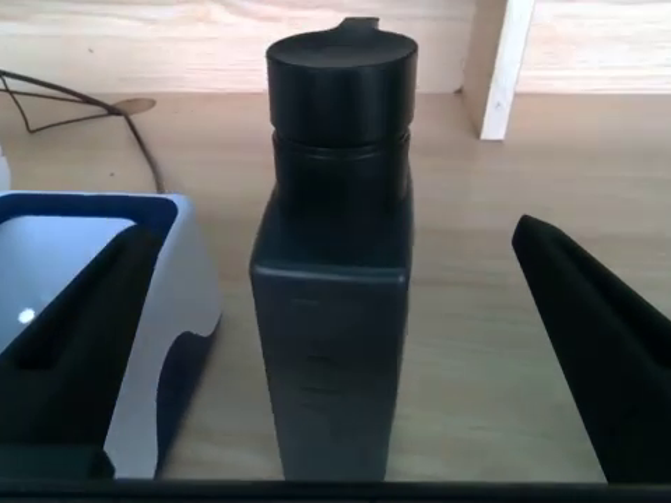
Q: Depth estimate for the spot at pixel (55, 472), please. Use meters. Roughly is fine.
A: That's 0.06 meters.
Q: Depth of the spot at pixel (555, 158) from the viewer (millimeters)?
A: 335 millimeters or so.
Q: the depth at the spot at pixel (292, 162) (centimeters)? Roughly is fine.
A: Depth: 9 centimeters.
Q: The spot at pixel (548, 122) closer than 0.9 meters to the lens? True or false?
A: true
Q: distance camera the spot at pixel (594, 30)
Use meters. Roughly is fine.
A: Roughly 0.39 meters.
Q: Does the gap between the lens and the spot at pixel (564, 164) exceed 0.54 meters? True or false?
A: false
